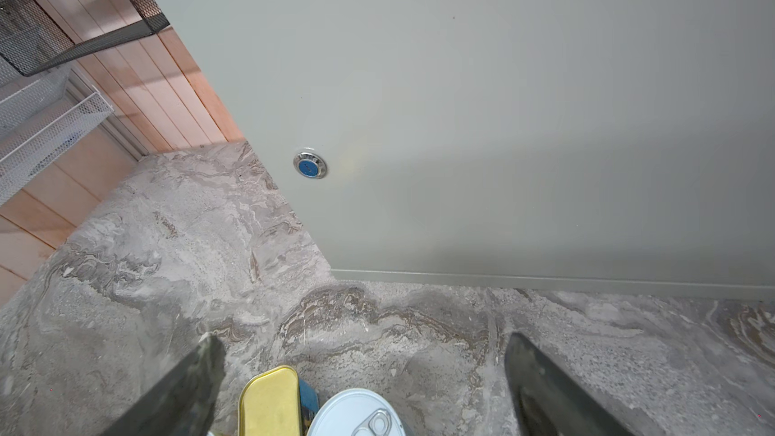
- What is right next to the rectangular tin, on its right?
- a round can
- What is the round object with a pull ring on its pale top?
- a can
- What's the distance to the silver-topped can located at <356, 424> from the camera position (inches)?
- 8.3 in
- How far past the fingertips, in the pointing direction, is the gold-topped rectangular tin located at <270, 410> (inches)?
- 3.1 in
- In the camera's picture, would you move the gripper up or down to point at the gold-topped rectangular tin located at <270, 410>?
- down
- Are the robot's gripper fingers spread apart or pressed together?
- spread apart
